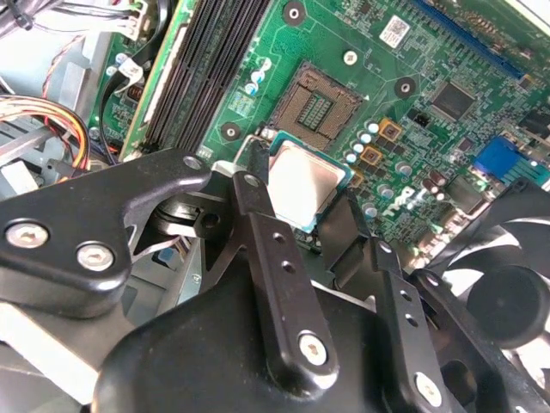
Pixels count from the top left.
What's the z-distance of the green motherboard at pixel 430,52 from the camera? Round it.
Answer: around 19 cm
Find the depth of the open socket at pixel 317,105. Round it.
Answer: around 20 cm
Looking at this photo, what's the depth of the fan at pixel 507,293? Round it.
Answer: around 15 cm
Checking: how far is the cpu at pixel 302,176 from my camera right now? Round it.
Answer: around 15 cm
